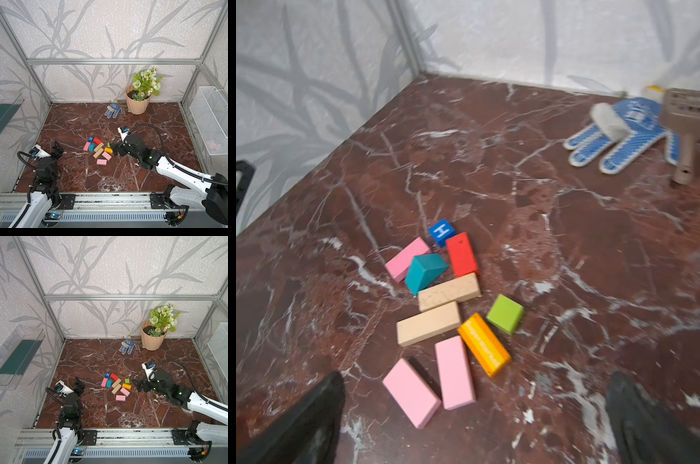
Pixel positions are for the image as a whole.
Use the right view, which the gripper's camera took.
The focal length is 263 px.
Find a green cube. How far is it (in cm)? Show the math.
Location: (505, 313)
Edges: (498, 327), (513, 301)
Apparent size = √((513 - 498)² + (327 - 301)²) = 30 px
Actual size ≈ 3.2 cm
Depth = focal length · actual size / apparent size = 263 · 3.2 / 30 = 28.1 cm
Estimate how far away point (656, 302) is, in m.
0.275
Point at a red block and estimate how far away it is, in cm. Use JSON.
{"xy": [462, 254], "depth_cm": 34.9}
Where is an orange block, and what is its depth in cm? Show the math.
Location: (483, 344)
Edges: (473, 353), (495, 336)
Apparent size = √((495 - 473)² + (353 - 336)²) = 28 px
Actual size ≈ 3.0 cm
Depth = focal length · actual size / apparent size = 263 · 3.0 / 28 = 28.2 cm
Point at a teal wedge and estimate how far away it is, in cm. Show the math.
Location: (424, 271)
Edges: (406, 284), (440, 255)
Apparent size = √((440 - 406)² + (284 - 255)²) = 45 px
Actual size ≈ 5.8 cm
Depth = focal length · actual size / apparent size = 263 · 5.8 / 45 = 33.9 cm
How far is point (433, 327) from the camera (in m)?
0.306
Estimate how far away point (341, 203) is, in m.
0.491
